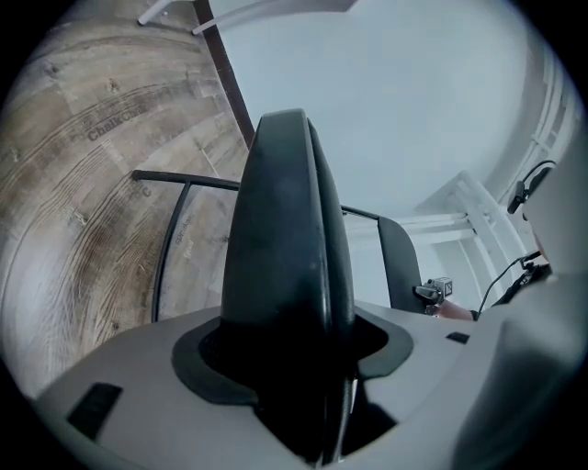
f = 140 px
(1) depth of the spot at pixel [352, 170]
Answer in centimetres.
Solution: Around 101.2 centimetres.
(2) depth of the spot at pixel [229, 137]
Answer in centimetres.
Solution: Around 63.3 centimetres.
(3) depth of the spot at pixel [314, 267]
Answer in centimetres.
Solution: Around 7.1 centimetres.
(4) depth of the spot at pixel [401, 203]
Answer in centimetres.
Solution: Around 124.7 centimetres.
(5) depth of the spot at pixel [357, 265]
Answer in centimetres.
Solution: Around 96.4 centimetres.
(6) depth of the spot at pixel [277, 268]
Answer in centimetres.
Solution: Around 7.3 centimetres.
